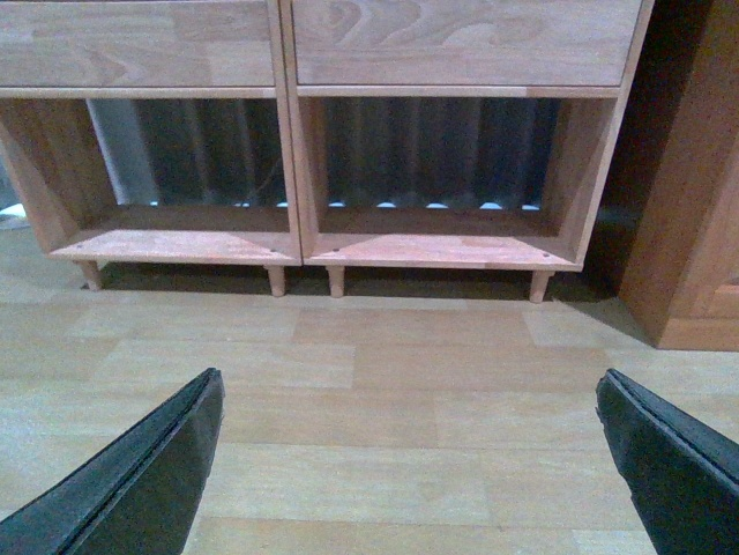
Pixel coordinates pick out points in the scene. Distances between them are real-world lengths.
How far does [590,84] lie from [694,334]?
1.667ft

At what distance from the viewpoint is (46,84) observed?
0.827 meters

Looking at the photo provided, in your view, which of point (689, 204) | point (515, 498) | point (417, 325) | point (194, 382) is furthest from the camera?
point (417, 325)

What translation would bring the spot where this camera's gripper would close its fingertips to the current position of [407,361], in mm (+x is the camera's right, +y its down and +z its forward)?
(64, 129, 788)

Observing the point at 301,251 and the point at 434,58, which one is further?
the point at 301,251

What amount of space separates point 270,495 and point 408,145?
0.837 meters

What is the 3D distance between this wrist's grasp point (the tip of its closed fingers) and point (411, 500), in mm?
620

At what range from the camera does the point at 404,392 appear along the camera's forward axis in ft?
2.691

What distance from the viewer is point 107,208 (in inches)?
46.60

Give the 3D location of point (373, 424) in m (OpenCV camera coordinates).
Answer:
(0.006, 0.235, 0.760)

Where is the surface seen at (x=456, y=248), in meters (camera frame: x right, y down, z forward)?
(0.197, -0.079, 1.043)

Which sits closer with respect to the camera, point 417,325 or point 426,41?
point 426,41

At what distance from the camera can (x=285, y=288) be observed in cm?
108.8

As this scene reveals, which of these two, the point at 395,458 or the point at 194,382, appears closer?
the point at 194,382

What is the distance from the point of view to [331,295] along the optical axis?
1.063 metres

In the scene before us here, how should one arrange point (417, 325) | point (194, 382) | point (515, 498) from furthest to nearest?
point (417, 325) → point (515, 498) → point (194, 382)

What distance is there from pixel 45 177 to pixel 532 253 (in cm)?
108.4

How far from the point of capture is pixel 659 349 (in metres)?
0.906

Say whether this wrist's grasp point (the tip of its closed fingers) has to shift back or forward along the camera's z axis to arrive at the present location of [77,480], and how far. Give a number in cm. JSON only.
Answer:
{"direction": "back", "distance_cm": 3.4}

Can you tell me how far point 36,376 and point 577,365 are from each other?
1017 mm

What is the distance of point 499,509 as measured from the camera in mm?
635

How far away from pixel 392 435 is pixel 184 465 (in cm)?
69.7

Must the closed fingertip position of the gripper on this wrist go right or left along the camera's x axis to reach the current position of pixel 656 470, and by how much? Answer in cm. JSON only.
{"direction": "right", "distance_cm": 4.4}

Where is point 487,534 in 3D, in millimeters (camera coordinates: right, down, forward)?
(157, 334, 606)

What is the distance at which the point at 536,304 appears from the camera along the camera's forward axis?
3.377 ft

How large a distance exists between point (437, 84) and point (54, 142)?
845 millimetres

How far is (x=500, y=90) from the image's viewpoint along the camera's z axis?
0.785 meters
